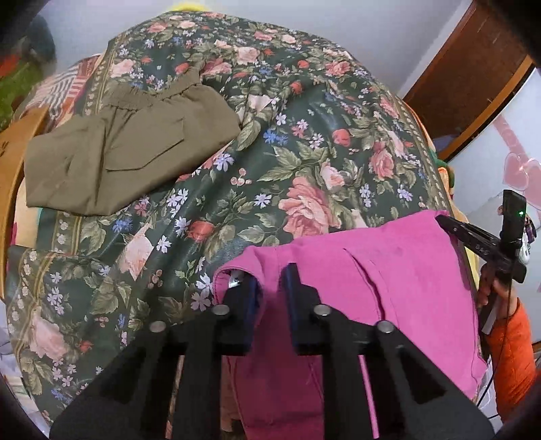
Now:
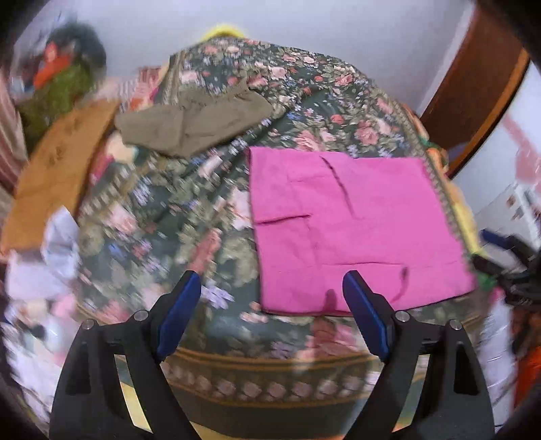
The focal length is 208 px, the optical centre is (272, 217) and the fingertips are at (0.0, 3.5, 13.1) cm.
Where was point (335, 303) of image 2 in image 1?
out of view
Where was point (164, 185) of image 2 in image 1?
[80, 278]
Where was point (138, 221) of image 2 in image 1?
[66, 338]
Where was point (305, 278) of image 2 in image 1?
out of view
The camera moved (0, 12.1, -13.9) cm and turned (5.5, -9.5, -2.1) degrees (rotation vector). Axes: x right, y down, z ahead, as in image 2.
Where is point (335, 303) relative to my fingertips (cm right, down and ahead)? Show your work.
Same point in image 1: out of view, so can't triangulate
Depth ≈ 14.5 cm
Right of the camera ≈ 4.9 cm
Down from the camera ≈ 6.6 cm
From the fingertips = (right, down, depth) − fingertips = (4.9, 6.6, 14.5) − (0.0, 3.5, 13.1) = (4.9, 3.1, 1.4) cm
Would closing now pinch that exact spot? no
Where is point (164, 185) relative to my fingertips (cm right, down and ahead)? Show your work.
Same point in image 1: (80, 278)
Lens distortion: too large to triangulate
Depth ≈ 29.9 cm
Right of the camera ≈ -17.4 cm
Down from the camera ≈ -5.1 cm
From the fingertips = (right, down, depth) − fingertips = (-17.4, -5.1, 29.9) − (0.0, 3.5, 13.1) = (-17.4, -8.6, 16.8) cm
Would closing now pinch that exact spot? no
